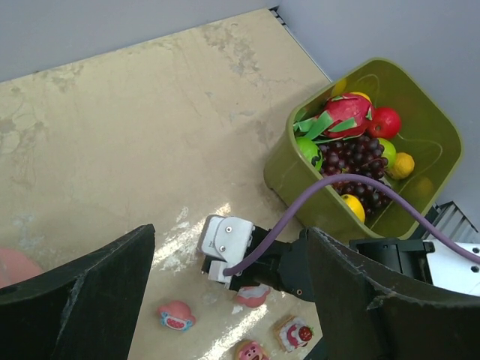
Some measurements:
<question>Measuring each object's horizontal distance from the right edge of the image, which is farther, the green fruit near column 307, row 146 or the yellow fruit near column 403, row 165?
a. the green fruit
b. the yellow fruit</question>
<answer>a</answer>
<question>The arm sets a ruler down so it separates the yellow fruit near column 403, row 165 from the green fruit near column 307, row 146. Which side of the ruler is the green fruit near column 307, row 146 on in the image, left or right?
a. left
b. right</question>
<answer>a</answer>
